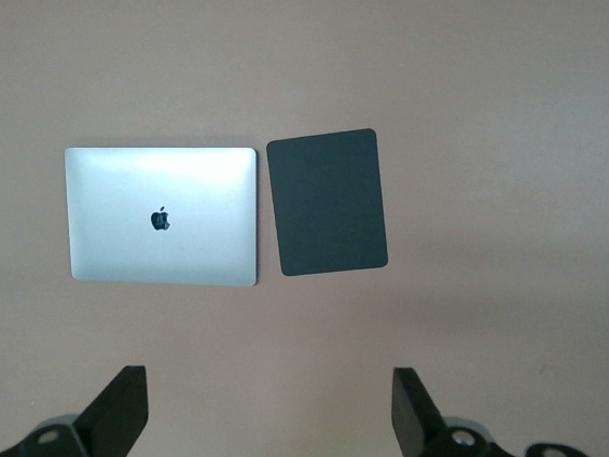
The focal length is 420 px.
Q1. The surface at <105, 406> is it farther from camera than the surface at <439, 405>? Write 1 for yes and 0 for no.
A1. 0

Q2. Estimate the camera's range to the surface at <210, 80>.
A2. 625 millimetres

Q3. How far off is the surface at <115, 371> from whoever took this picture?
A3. 687 millimetres

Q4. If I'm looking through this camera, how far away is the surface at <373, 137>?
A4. 620 millimetres

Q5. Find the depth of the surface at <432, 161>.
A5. 620 millimetres

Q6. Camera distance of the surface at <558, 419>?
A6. 652 millimetres

